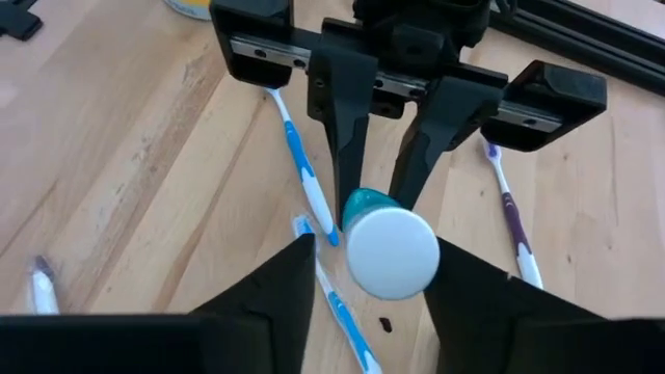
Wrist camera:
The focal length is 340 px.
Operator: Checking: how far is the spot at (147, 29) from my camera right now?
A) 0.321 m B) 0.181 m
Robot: A
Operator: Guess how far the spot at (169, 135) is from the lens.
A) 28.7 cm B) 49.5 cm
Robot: A
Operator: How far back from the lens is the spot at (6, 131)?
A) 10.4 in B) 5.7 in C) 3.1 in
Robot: A
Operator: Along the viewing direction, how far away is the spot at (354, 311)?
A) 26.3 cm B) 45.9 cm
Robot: A
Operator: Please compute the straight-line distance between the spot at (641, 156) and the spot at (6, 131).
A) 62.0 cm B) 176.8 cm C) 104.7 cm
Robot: A
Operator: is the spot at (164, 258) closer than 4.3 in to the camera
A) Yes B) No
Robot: B
